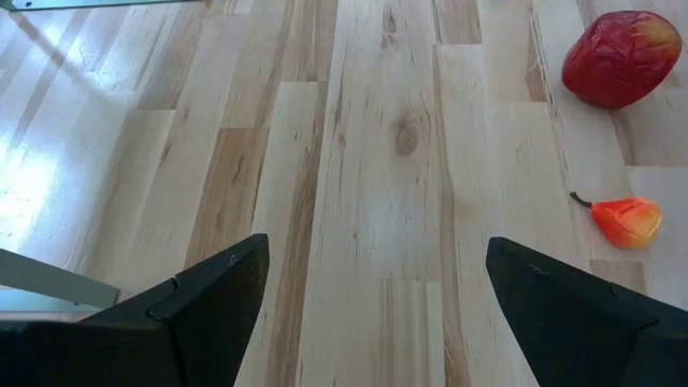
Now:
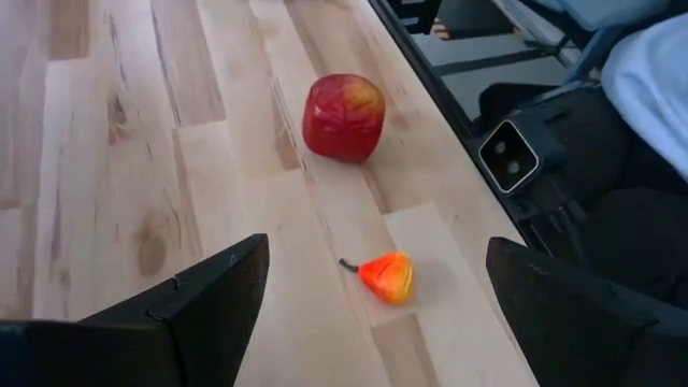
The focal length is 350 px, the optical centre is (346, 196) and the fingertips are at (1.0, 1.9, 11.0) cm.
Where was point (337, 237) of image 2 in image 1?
[572, 172]
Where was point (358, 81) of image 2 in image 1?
[656, 19]
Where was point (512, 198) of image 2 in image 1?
out of view
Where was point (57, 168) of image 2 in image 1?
[343, 57]
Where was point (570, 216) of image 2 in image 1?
out of view
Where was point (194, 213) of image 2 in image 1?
[442, 117]
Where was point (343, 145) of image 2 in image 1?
[613, 85]
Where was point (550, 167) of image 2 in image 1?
out of view
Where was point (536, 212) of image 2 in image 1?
out of view
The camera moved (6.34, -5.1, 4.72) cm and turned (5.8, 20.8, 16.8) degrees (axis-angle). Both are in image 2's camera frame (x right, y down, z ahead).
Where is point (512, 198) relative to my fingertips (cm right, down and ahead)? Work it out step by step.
In image 1: out of view, so can't triangulate
Depth ≈ 26.4 cm
Right of the camera = (x − centre x) × depth ÷ focal length = (512 − 346) × 26.4 ÷ 350 = 12.5 cm
Down from the camera = (y − centre y) × depth ÷ focal length = (198 − 196) × 26.4 ÷ 350 = 0.2 cm
From the fingertips = (right, down, depth) − fingertips = (12.5, 0.2, 26.4) − (1.0, 1.9, 11.0) = (11.5, -1.7, 15.4) cm
Is that point where the fingertips would close? no
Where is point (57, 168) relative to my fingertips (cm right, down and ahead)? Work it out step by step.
In image 1: (343, 57)
Lens distortion: small
With the camera's turn undone = (343, 57) rotated by (-5.8, -20.8, -16.8) degrees = (175, 112)
Shift in x = 175 − 57 = 118 px
Pixels from centre = 175 − 346 = -171 px
Depth = (focal length × move right − pixels from centre × move ahead) ÷ shift = (350 × 6.34 − (-171) × 4.72) ÷ 118 = (2219 − (-807.12)) ÷ 118 = 3026.12 ÷ 118 = 25.6 cm
Right of the camera ≈ -21.5 cm
Down from the camera ≈ -2.1 cm
From the fingertips = (right, down, depth) − fingertips = (-21.5, -2.1, 25.6) − (1.0, 1.9, 11.0) = (-22.5, -4.0, 14.6) cm
Is that point where the fingertips would close? no
